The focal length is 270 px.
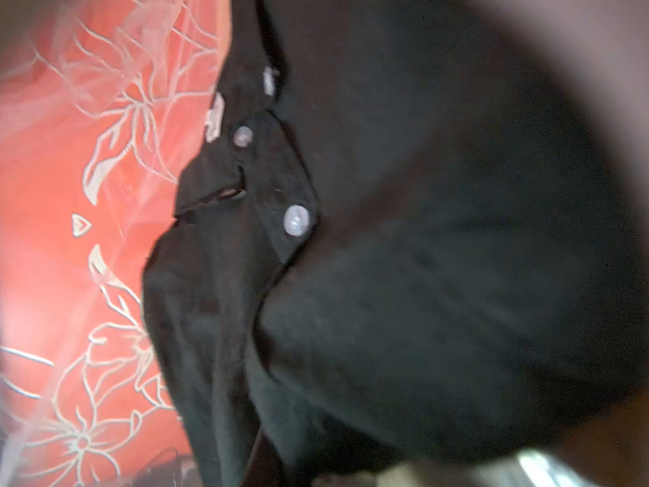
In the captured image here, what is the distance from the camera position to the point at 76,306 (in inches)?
19.26

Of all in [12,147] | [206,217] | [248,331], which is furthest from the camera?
[12,147]

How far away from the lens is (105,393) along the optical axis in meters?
0.534

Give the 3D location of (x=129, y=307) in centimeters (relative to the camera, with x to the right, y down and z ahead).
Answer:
(-40.8, 12.5, 53.1)

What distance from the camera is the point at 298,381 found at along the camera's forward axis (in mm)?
79

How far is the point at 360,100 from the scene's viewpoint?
76 mm

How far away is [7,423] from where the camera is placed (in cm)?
46.3

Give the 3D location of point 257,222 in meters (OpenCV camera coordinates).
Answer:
(-0.033, -0.010, 0.129)

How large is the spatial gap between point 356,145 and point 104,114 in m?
0.615

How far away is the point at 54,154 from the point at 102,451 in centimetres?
58.0

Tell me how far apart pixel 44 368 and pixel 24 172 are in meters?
0.349

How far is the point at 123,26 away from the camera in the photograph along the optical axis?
467mm

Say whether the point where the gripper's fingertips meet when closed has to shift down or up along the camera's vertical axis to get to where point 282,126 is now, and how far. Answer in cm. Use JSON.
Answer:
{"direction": "up", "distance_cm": 10.0}

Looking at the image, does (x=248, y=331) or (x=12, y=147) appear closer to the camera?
(x=248, y=331)

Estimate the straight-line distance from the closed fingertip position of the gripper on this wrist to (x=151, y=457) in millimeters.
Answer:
754

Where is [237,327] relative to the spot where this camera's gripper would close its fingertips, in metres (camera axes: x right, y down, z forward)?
(-0.029, -0.016, 0.020)

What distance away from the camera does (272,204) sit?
109mm

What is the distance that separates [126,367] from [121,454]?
19.3 cm

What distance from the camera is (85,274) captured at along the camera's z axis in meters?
0.490

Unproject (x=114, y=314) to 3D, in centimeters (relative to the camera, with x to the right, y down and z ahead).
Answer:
(-43.2, 13.6, 52.1)

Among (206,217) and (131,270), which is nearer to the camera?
(206,217)

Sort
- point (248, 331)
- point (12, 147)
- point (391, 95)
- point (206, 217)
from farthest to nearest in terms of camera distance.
point (12, 147)
point (206, 217)
point (248, 331)
point (391, 95)

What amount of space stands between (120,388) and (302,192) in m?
0.691

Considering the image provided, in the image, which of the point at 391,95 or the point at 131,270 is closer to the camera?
the point at 391,95

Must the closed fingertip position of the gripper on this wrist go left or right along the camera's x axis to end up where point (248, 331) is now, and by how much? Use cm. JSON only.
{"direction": "left", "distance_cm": 1.9}

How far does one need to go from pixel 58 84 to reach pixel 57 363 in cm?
49.0

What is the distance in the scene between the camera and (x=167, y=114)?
52.1 centimetres
